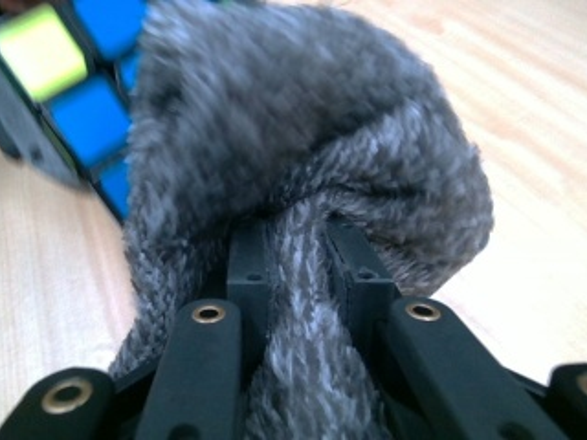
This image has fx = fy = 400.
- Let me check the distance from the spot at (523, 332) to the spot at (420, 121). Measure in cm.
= 15.3
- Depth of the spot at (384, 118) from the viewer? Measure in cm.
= 8.3
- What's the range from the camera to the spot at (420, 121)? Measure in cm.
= 8.5
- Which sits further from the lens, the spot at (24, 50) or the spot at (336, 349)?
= spot at (24, 50)
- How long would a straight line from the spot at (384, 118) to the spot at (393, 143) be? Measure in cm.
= 0.6
